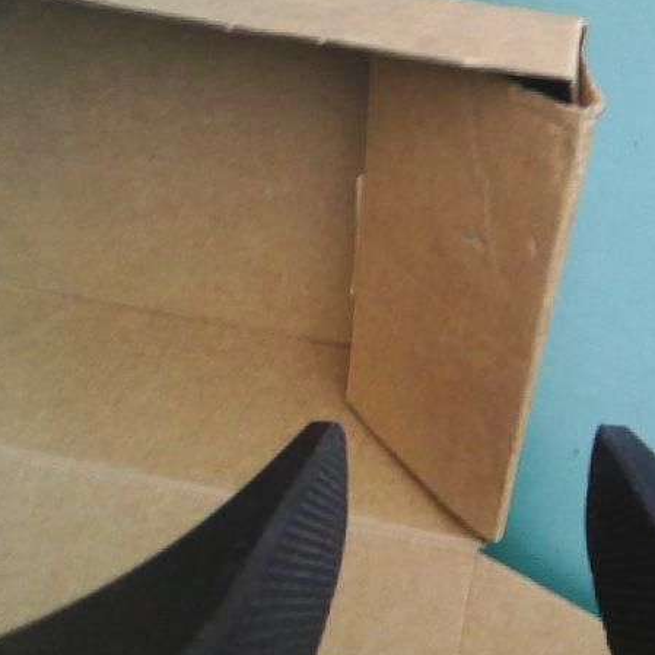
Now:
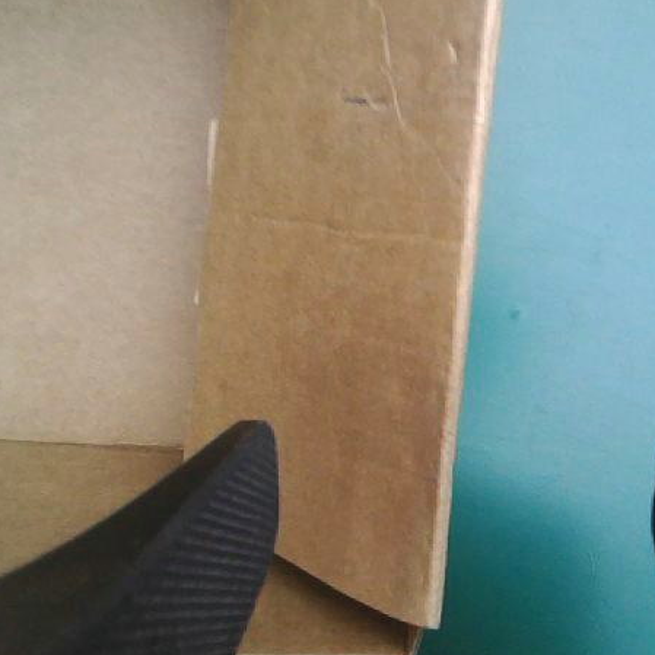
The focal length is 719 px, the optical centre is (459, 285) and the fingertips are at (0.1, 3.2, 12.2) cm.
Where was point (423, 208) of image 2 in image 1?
[505, 330]
